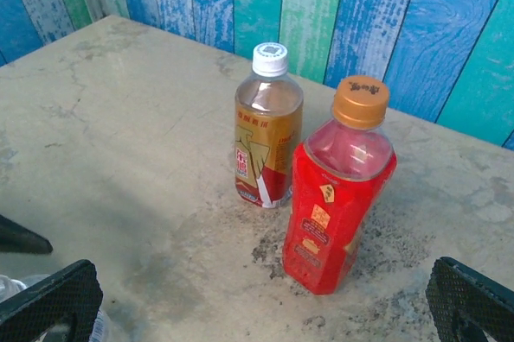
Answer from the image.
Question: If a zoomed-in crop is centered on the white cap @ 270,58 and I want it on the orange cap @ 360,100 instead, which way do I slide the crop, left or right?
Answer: right

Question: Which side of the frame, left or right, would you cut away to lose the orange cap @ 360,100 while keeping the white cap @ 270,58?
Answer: right

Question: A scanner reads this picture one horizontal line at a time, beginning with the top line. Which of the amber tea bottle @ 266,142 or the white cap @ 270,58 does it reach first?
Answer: the white cap

